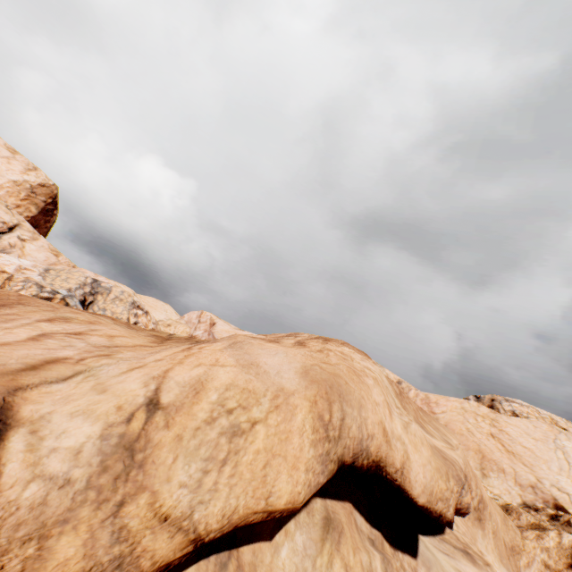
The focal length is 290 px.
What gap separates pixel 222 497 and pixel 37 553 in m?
1.67

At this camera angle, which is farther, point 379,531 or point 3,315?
point 379,531

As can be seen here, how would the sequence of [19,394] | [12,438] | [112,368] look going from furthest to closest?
[112,368], [19,394], [12,438]

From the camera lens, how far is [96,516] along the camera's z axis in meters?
2.81

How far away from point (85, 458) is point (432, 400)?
108ft

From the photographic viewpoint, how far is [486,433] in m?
24.0

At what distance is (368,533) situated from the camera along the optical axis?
5469 mm

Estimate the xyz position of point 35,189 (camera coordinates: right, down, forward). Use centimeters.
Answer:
(-4695, -1799, 5356)

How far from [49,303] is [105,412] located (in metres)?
4.47

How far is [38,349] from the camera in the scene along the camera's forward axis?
4348 millimetres

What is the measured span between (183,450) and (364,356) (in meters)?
5.21

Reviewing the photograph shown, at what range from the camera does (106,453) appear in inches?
123

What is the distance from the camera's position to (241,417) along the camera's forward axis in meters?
3.96

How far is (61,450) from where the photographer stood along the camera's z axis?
3.00m

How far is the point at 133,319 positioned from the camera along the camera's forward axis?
36.0 meters

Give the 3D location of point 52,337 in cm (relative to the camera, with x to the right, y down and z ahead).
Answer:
(-397, 87, 486)

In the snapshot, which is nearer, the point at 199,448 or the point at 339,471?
the point at 199,448

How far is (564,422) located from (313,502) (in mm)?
93658

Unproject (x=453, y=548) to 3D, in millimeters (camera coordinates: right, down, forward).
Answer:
(4118, 6445, 7027)

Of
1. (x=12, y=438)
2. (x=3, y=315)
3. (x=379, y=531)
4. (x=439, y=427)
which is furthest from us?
(x=439, y=427)

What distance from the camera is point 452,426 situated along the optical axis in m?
25.4

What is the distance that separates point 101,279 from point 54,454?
38.8 metres
